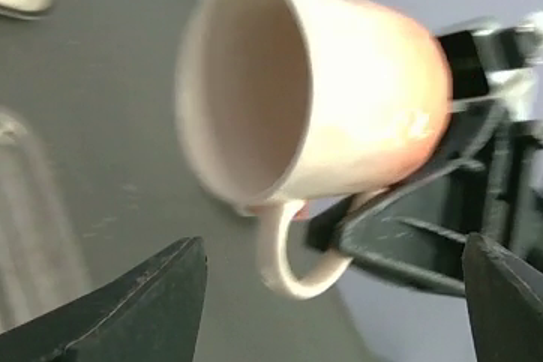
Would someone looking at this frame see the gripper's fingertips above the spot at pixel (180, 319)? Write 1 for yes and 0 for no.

1.

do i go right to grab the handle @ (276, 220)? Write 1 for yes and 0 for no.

0

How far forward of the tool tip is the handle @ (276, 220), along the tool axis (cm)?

About 4.9cm.

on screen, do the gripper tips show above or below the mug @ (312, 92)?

Below.

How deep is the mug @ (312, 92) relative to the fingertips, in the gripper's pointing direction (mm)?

Approx. 62mm.

